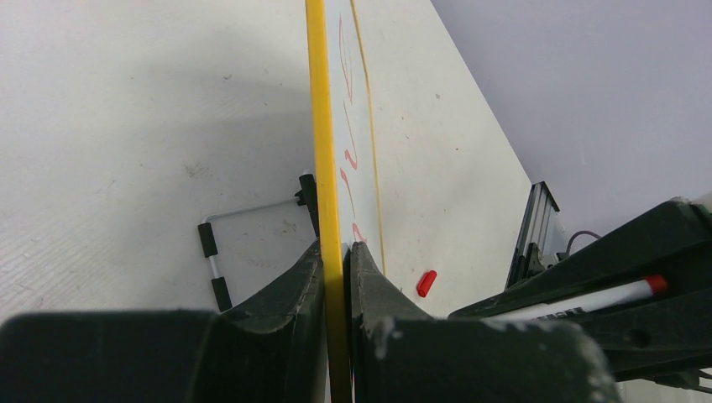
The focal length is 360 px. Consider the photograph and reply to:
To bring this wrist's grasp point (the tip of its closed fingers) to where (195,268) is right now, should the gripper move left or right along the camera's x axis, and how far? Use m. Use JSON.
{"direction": "left", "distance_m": 0.117}

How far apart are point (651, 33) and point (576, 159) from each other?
0.869 ft

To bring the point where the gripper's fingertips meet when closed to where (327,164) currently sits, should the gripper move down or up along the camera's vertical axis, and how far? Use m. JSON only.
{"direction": "up", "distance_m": 0.030}

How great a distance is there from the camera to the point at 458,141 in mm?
637

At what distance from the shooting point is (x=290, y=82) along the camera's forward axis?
39.7cm

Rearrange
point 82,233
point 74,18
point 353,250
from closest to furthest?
point 353,250 → point 82,233 → point 74,18

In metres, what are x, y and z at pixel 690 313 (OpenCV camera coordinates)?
(0.142, 0.045, 0.151)

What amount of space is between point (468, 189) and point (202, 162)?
17.79 inches

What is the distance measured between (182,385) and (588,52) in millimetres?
843

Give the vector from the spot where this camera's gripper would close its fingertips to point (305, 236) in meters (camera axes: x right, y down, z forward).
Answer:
(-0.043, 0.013, 0.209)

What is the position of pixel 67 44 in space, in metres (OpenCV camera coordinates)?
(-0.205, -0.116, 0.257)

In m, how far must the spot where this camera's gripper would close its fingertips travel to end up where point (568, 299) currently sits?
0.121

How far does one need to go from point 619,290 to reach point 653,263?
0.064ft

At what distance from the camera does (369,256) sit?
4.68 inches

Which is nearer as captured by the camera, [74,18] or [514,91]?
[74,18]

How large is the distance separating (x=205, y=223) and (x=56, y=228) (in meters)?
0.094

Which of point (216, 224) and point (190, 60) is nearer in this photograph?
point (216, 224)

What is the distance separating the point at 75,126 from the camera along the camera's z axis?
0.248 metres

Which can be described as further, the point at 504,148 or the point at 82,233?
the point at 504,148

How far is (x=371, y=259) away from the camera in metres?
0.116

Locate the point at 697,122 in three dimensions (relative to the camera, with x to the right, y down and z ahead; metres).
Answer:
(0.629, -0.154, 0.658)

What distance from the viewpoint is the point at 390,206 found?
1.507ft

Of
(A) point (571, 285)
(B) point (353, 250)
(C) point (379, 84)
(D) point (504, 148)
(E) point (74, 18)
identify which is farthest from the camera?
(D) point (504, 148)

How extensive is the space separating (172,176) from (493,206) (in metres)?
0.555

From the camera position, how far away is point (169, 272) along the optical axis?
0.872ft

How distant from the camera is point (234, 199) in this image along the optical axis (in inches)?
12.44

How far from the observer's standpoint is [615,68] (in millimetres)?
669
